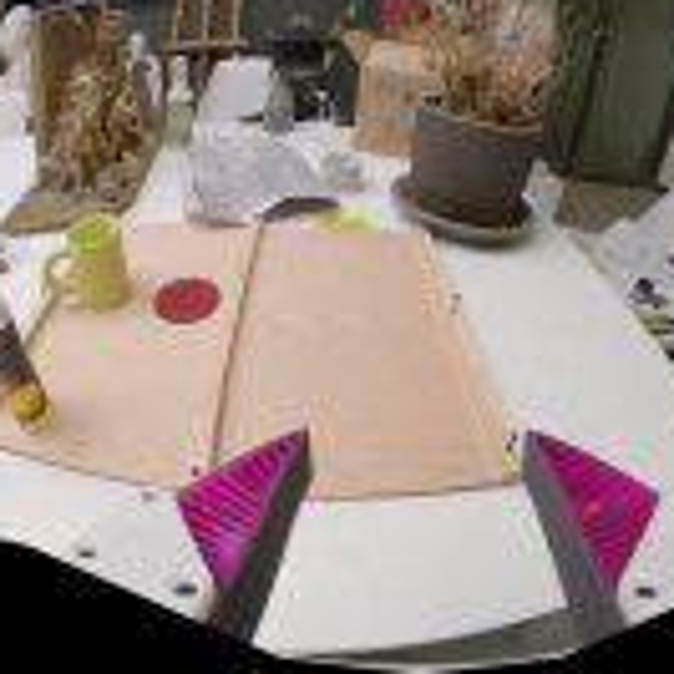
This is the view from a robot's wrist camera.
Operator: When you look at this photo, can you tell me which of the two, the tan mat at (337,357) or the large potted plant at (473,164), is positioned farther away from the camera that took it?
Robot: The large potted plant.
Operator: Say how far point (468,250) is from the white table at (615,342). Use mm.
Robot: 279 millimeters.
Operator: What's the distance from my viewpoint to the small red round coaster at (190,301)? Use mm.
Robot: 545 millimeters.
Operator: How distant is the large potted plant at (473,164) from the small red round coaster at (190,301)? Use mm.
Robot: 462 millimeters.
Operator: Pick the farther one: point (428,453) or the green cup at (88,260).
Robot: The green cup at (88,260).
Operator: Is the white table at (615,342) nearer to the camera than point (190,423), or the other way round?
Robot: Point (190,423).
